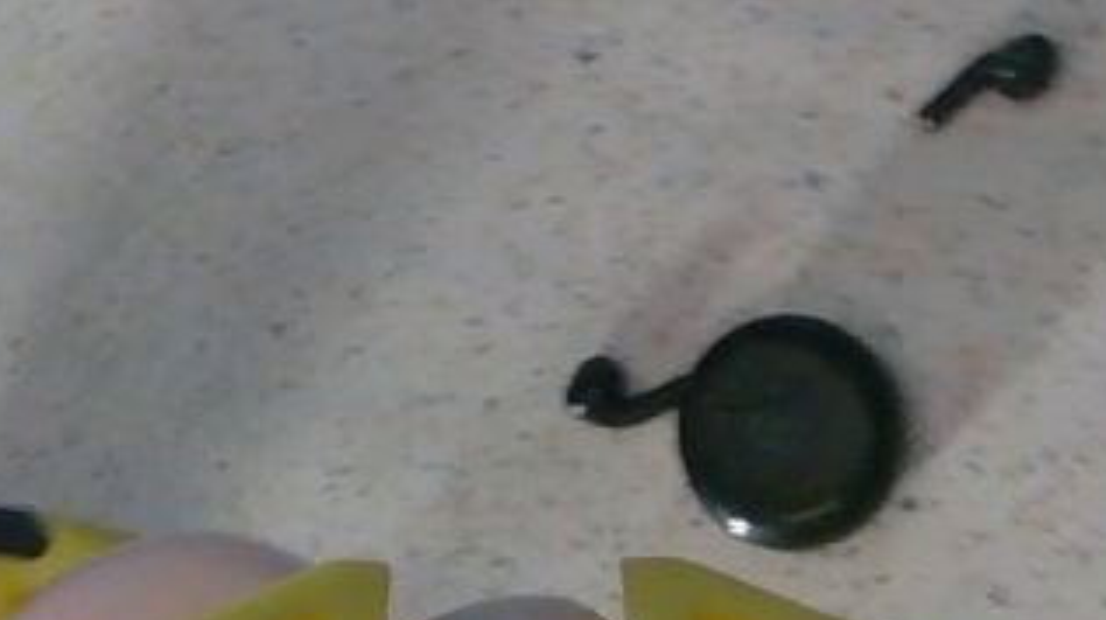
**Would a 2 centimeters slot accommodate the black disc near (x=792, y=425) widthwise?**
Nope.

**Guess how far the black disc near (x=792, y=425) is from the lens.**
11.2 inches.

